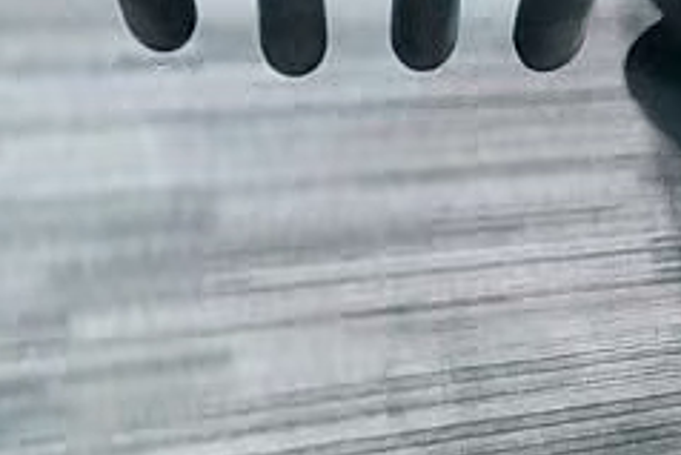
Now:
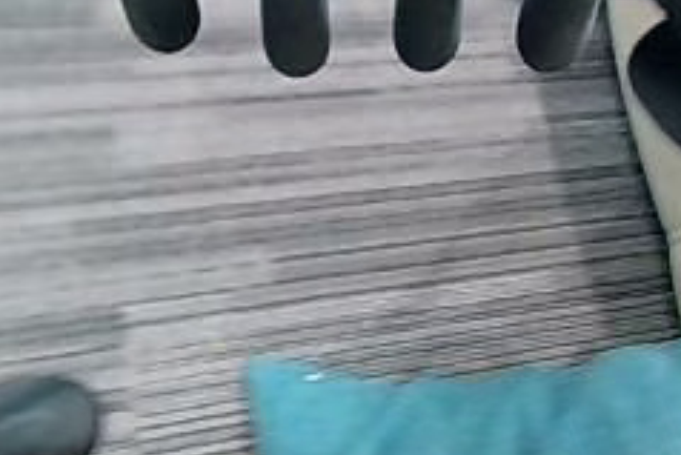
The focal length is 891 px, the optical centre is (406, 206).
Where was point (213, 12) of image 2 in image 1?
[332, 214]
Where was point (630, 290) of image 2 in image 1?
out of view
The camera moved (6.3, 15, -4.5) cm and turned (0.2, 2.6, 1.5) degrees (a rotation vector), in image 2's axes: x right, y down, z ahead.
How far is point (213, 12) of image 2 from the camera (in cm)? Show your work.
Same point in image 1: (332, 214)
Lens distortion: small
Without the rotation = (332, 214) rotated by (-0.2, -2.6, -1.5) degrees = (291, 220)
Shift in y = 220 − 12 = 208 px
Pixels from centre = 220 − 206 = 14 px
Depth = (focal length × move down − pixels from centre × move ahead) ÷ shift = (891 × 15 − 14 × (-4.5)) ÷ 208 = (13365 − (-63)) ÷ 208 = 13428 ÷ 208 = 64.6 cm
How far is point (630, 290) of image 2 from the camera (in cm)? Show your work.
Same point in image 1: out of view, so can't triangulate
Estimated depth ≈ 64.4 cm
